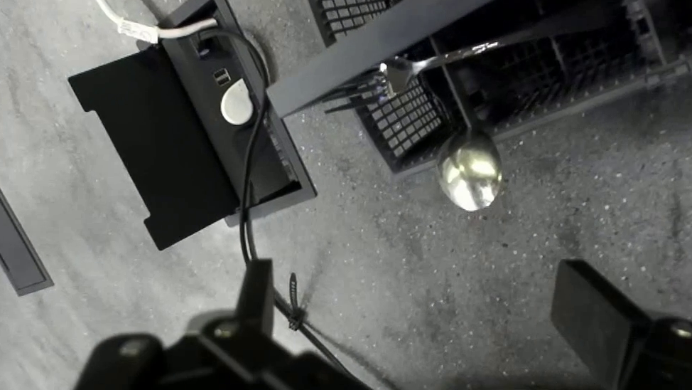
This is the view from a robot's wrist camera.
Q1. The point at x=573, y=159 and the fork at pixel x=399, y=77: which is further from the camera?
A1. the point at x=573, y=159

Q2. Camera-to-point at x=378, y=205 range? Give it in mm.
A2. 507 millimetres

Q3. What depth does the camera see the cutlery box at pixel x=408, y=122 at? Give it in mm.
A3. 387 millimetres

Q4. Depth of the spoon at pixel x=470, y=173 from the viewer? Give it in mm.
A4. 304 millimetres

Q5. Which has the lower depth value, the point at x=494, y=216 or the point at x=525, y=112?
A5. the point at x=525, y=112

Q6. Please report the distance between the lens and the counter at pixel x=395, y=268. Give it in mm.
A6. 523 millimetres

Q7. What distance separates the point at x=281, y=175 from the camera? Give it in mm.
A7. 553 millimetres

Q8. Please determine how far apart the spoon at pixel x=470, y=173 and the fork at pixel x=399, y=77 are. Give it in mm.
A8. 71 millimetres

